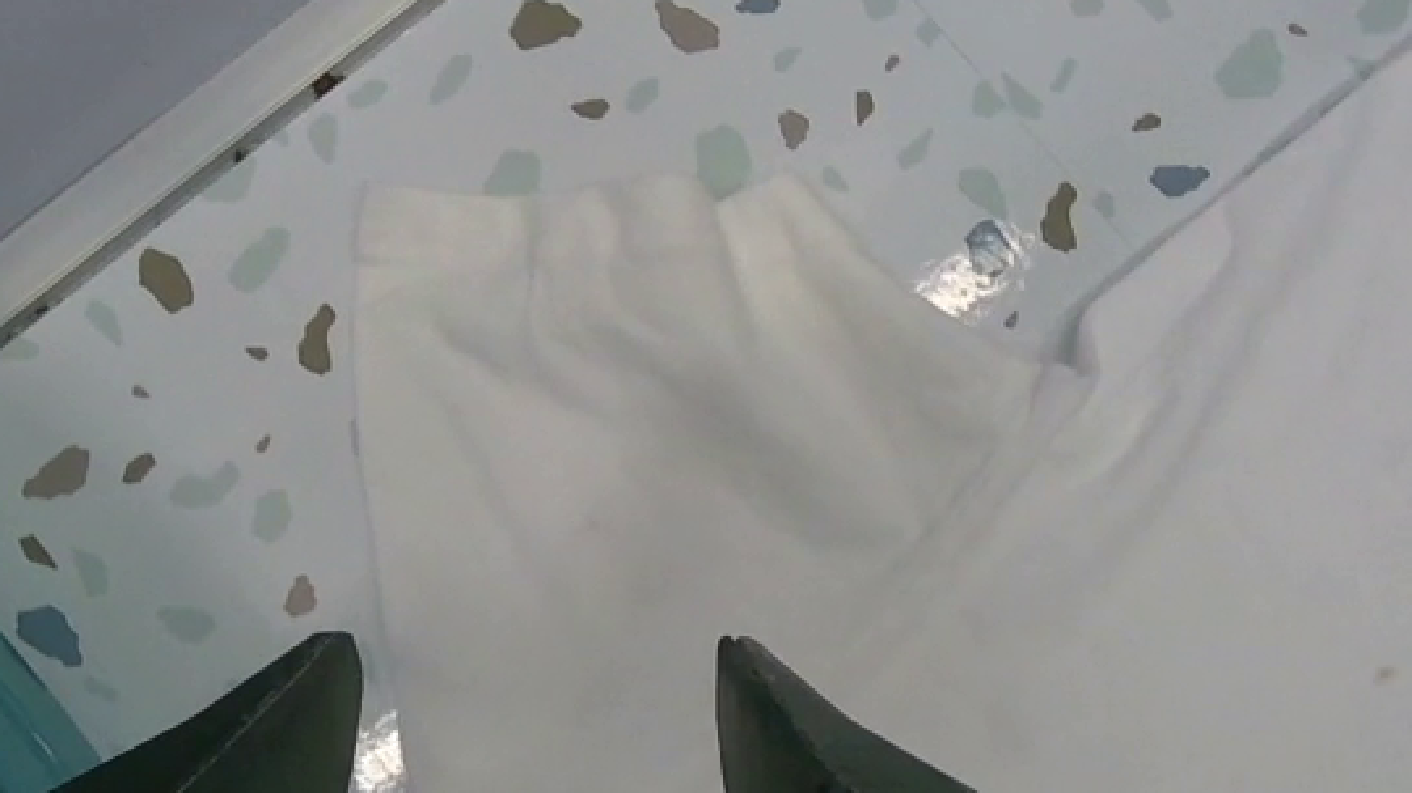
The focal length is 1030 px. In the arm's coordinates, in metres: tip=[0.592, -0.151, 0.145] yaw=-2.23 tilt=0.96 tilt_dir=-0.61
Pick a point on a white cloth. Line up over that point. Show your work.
White cloth: at (1106, 582)
Where the gripper would land: (585, 633)
Error right in the picture ≈ 0.139 m
Error up in the picture ≈ 0.014 m
Picture right, in the arm's axes = (cos(yaw), sin(yaw)) = (cos(-2.23), sin(-2.23)) = (-0.612, -0.790)
Picture up, in the arm's axes = (-sin(yaw), cos(yaw)) = (0.790, -0.612)
Move = error right × picture right + error up × picture up = 0.139 × (-0.612, -0.790) + 0.014 × (0.790, -0.612) = (-0.074, -0.118) m
Goal = tip + move = (0.592, -0.151) + (-0.074, -0.118) = (0.518, -0.269) m
Distance to move = √((-0.074)² + (-0.118)²) = 0.139 m
Lined up before the move (within 0.02 m)? 0.139 ≥ 0.02, so no
